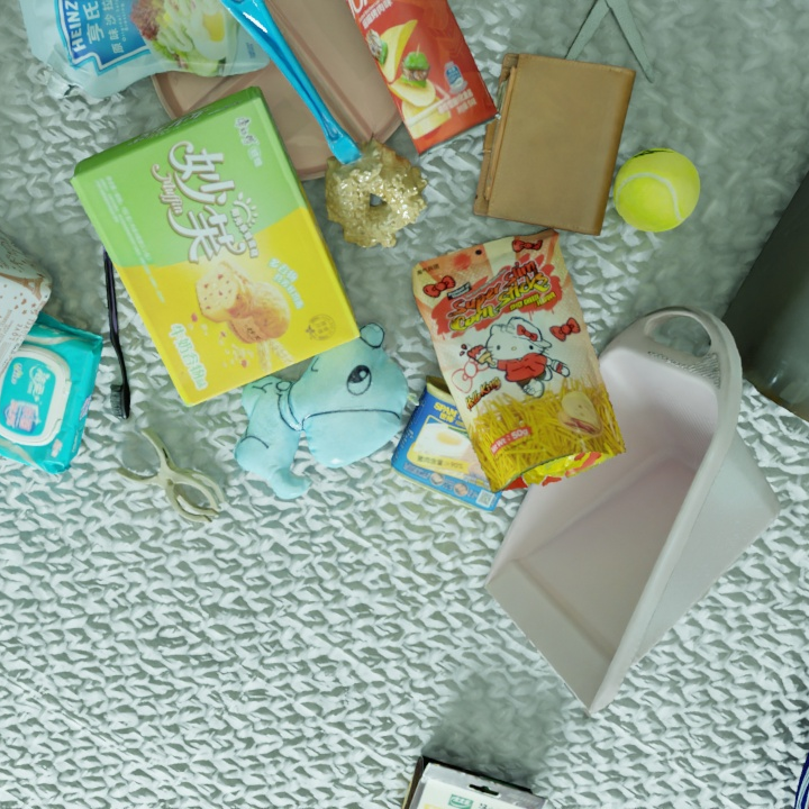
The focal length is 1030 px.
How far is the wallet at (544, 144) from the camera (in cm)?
82.7
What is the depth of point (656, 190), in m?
0.784
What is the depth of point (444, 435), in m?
0.847
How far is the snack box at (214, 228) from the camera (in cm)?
82.0
